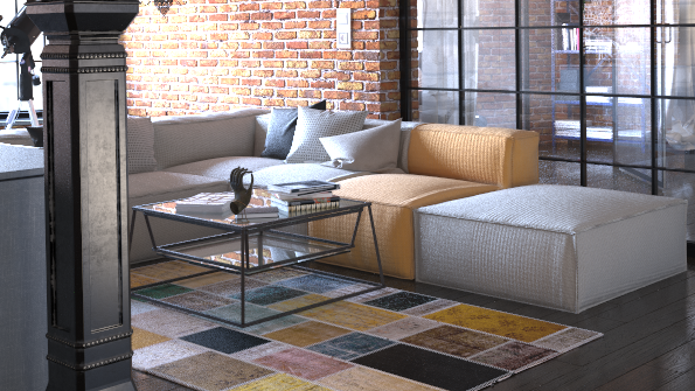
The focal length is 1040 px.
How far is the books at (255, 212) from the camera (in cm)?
438.5
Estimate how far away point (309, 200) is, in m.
4.598
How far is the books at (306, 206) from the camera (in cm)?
460.8
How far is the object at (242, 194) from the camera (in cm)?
424.6
